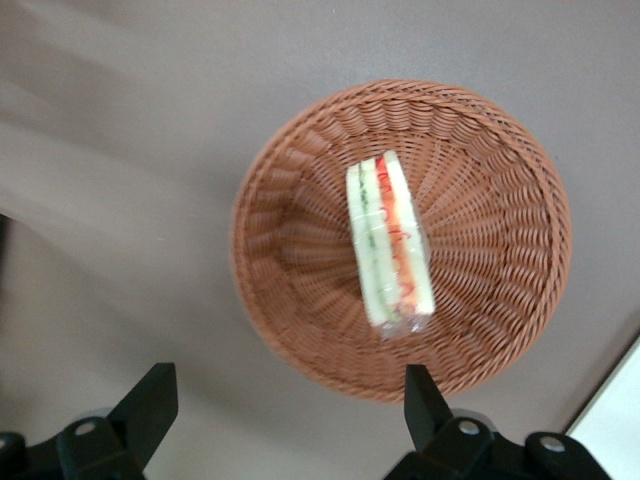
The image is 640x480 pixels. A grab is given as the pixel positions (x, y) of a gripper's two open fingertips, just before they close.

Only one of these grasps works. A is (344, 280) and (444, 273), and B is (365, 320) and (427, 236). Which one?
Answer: A

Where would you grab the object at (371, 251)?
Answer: [[345, 255], [433, 233]]

